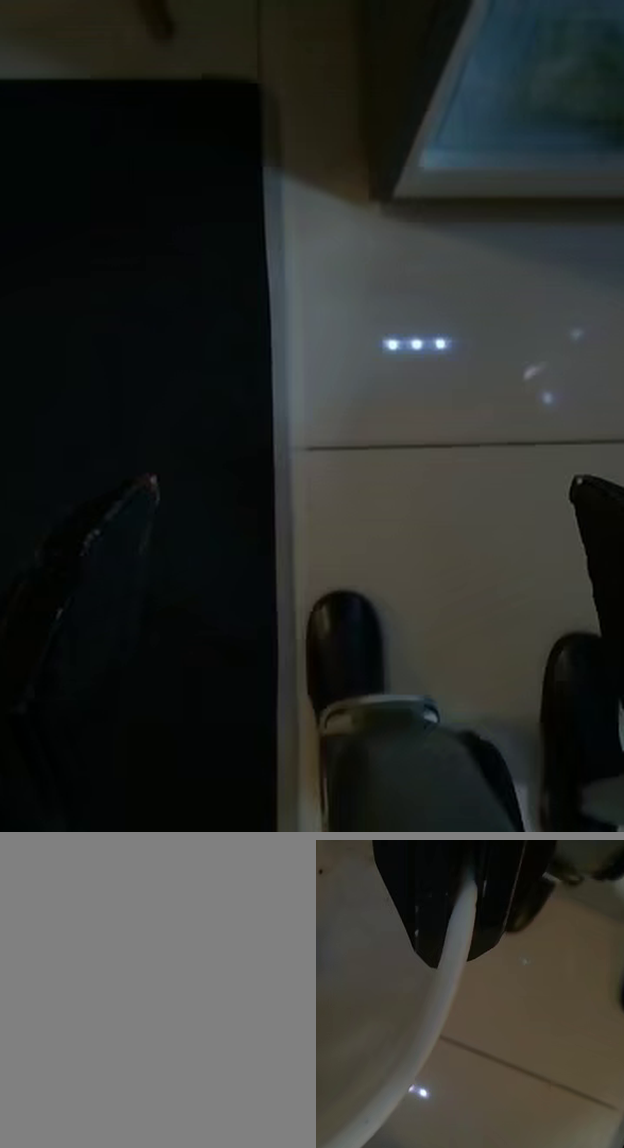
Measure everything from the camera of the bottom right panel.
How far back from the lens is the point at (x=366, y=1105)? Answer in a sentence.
From the lens, the point at (x=366, y=1105) is about 8.4 cm away.
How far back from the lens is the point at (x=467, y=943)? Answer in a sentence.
From the lens, the point at (x=467, y=943) is about 7.8 cm away.
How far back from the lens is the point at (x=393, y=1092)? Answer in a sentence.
From the lens, the point at (x=393, y=1092) is about 8.0 cm away.
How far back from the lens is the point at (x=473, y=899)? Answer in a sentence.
From the lens, the point at (x=473, y=899) is about 7.6 cm away.
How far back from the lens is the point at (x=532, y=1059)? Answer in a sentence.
From the lens, the point at (x=532, y=1059) is about 66.1 cm away.
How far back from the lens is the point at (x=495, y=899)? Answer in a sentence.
From the lens, the point at (x=495, y=899) is about 7.7 cm away.
